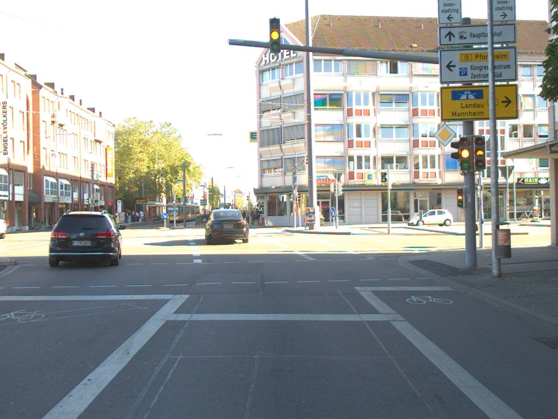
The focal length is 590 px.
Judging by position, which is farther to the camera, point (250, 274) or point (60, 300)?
point (250, 274)

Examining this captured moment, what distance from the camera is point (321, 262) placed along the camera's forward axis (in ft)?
54.1

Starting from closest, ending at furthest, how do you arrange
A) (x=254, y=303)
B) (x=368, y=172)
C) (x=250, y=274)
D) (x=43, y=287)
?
1. (x=254, y=303)
2. (x=43, y=287)
3. (x=250, y=274)
4. (x=368, y=172)

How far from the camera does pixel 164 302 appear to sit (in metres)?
9.35

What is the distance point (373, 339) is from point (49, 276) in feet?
29.1

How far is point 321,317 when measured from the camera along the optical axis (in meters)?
8.07

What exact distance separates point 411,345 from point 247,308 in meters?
3.13

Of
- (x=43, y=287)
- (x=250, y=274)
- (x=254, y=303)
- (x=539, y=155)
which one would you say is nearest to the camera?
(x=254, y=303)

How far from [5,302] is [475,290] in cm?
806

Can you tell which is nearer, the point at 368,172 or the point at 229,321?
the point at 229,321

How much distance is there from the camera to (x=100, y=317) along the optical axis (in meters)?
8.20

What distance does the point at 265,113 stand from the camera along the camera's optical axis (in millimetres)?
62476

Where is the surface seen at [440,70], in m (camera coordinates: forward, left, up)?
(14.86, -4.15, 3.39)

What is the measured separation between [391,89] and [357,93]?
137 inches

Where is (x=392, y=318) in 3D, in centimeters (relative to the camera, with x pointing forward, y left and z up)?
(799, -156, -143)

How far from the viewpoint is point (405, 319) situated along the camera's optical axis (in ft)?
26.3

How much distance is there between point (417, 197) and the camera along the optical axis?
194 ft

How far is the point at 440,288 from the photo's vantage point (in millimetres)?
10996

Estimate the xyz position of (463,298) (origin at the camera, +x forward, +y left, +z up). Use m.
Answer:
(9.99, -3.18, -1.46)

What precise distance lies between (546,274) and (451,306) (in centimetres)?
443

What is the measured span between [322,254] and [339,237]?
844 cm

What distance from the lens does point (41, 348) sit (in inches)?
247

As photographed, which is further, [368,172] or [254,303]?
[368,172]
